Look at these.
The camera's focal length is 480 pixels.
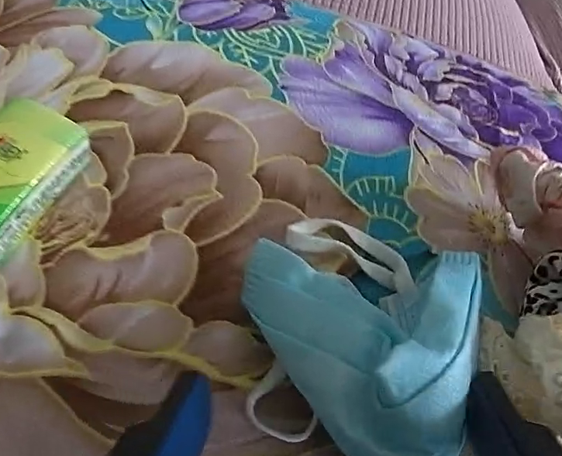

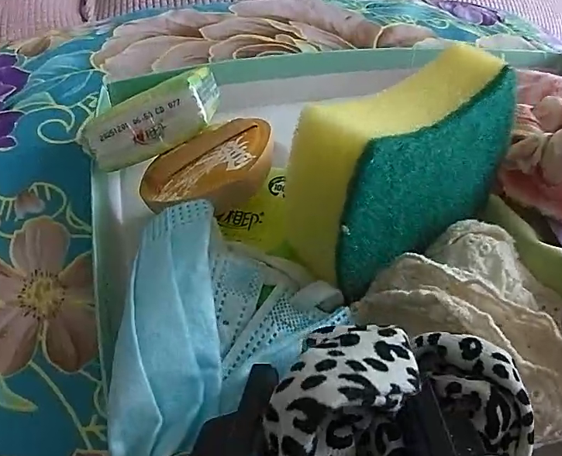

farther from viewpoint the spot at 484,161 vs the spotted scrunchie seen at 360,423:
the spot at 484,161
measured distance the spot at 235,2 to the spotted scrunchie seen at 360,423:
34.0 centimetres
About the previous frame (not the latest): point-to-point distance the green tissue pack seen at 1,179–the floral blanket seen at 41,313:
5.2 centimetres
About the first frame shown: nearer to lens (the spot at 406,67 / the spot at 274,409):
the spot at 274,409
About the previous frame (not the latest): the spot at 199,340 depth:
15.7 centimetres
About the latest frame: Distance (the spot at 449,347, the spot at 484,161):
8.9 centimetres
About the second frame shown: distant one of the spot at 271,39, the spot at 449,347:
the spot at 271,39
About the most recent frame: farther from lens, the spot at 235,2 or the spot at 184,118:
the spot at 235,2
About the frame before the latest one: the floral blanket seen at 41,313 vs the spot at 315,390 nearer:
the spot at 315,390
